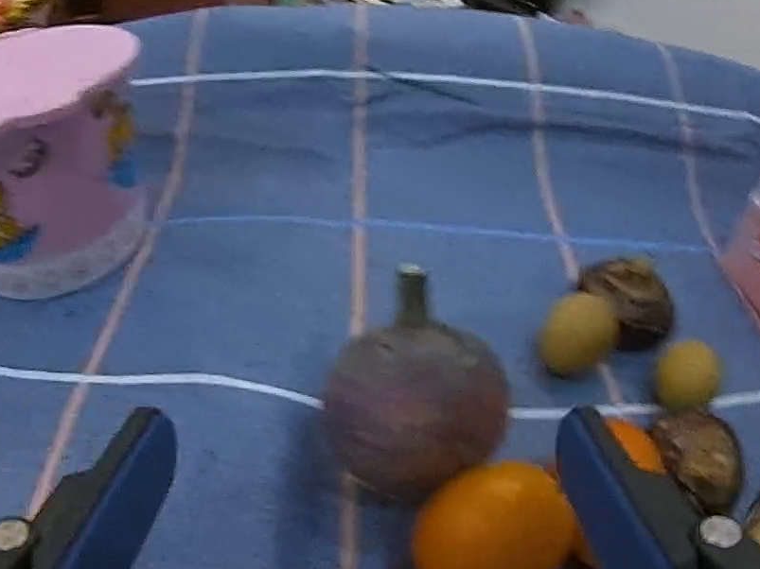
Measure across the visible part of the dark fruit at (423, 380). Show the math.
Actual span ≈ 4.6 cm
Endpoints: (337, 455), (475, 337)
Span in the image = √((475 − 337)² + (455 − 337)²) = 182 px
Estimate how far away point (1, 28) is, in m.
1.434
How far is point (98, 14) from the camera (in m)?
2.638
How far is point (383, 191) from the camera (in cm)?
25.9
